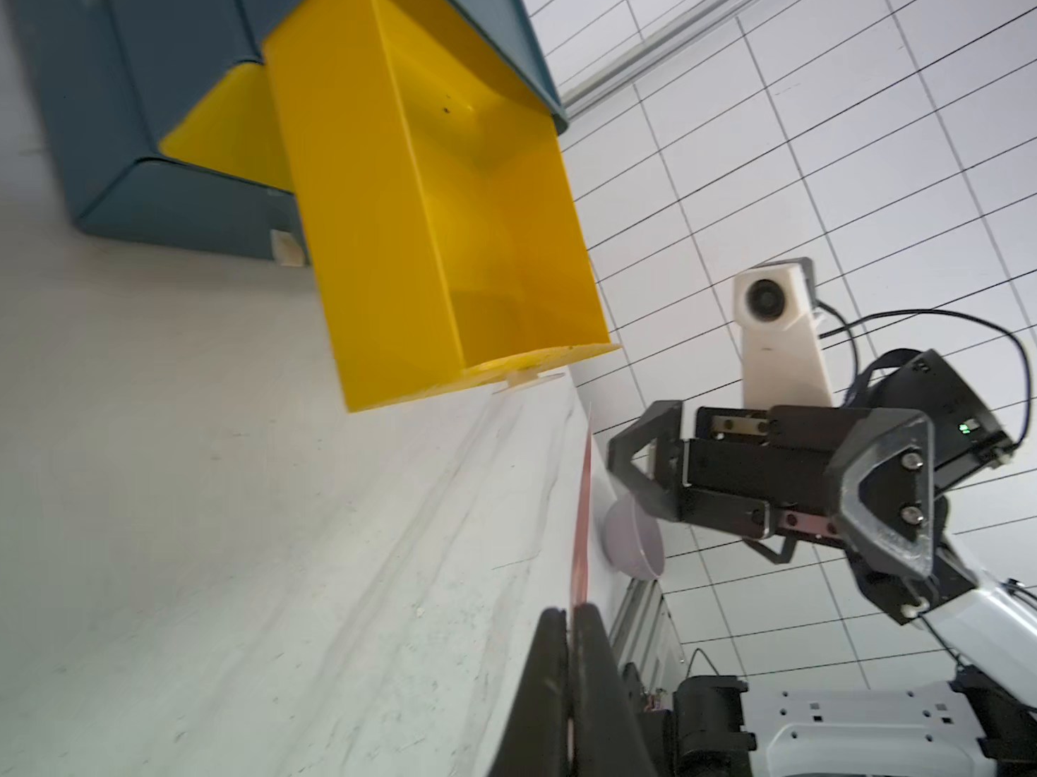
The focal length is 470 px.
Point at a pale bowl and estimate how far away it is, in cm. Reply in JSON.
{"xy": [633, 539], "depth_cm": 63.3}
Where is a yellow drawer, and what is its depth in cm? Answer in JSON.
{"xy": [373, 223], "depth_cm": 17.5}
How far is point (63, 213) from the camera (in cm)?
24.3
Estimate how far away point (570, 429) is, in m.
0.734
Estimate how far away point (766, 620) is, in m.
0.738
